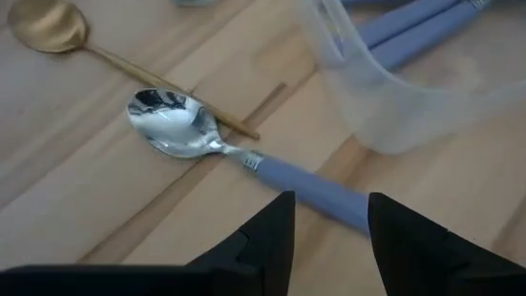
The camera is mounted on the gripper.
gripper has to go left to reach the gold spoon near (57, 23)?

Yep

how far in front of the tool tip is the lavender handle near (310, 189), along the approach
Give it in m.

0.053 m more.

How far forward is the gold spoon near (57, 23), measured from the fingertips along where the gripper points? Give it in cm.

About 11.5 cm along the axis.

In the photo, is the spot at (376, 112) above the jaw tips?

Yep.

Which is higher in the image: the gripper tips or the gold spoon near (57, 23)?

The gold spoon near (57, 23) is higher in the image.

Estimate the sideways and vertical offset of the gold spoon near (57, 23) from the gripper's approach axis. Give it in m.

The gripper should go 0.171 m to the left and 0.068 m up.

